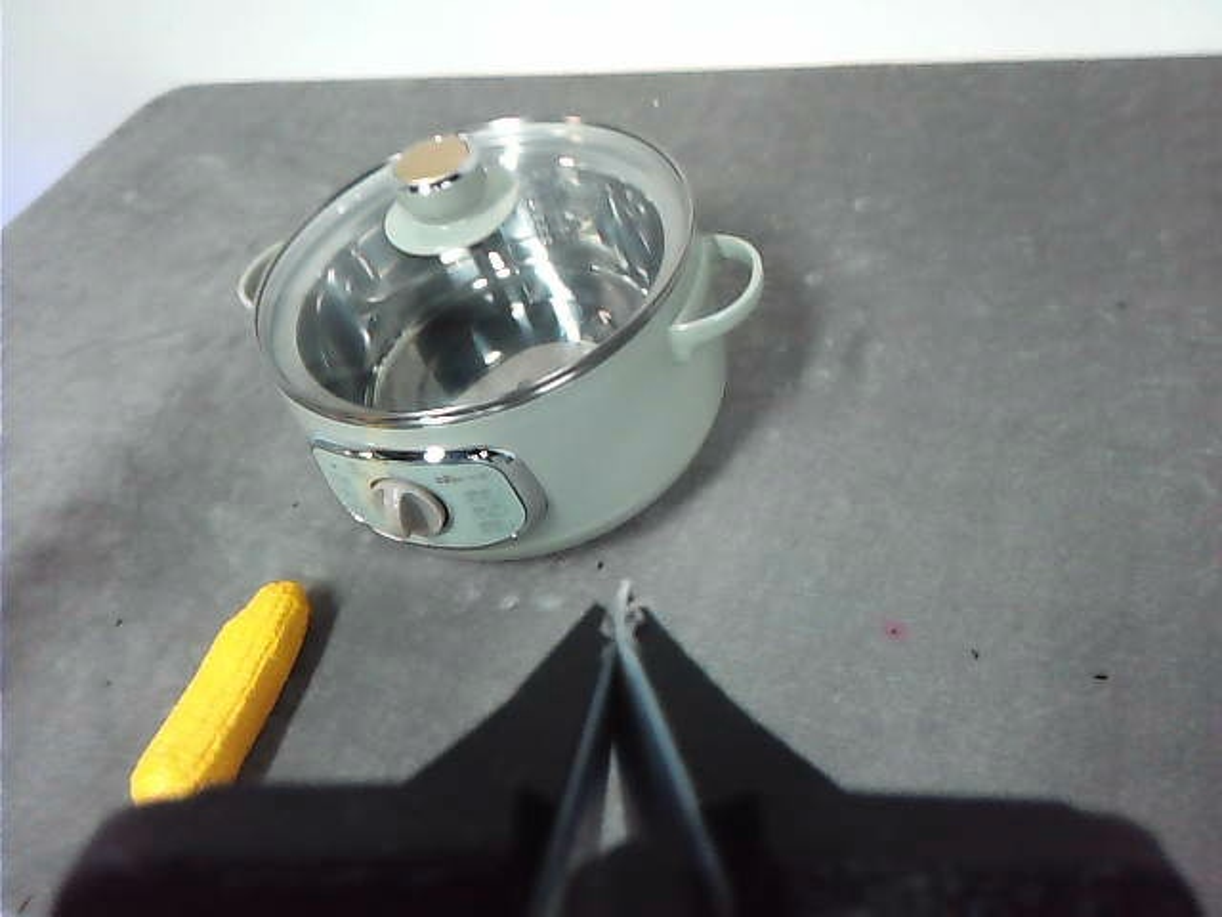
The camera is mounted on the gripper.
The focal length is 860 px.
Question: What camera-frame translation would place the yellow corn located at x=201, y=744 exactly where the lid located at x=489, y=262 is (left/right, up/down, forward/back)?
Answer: 12.3 cm to the right; 25.9 cm up; 10.7 cm forward

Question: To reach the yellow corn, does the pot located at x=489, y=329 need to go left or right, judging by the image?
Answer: Left

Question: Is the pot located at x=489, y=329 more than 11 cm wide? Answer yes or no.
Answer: Yes

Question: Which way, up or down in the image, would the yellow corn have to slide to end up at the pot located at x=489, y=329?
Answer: Up

